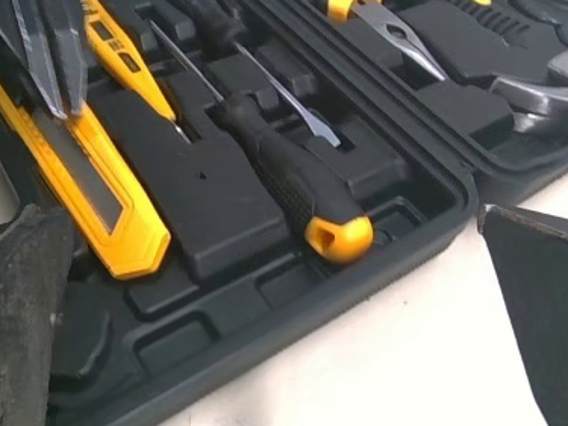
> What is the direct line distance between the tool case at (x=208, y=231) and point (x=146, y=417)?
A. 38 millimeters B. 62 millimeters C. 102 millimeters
B
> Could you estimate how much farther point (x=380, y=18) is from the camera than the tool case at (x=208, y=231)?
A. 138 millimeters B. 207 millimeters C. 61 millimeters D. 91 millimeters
D
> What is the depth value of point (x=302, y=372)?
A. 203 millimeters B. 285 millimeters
A
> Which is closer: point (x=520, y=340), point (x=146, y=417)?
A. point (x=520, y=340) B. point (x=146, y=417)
A
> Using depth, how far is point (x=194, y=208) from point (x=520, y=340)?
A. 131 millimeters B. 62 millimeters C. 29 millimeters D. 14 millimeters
A
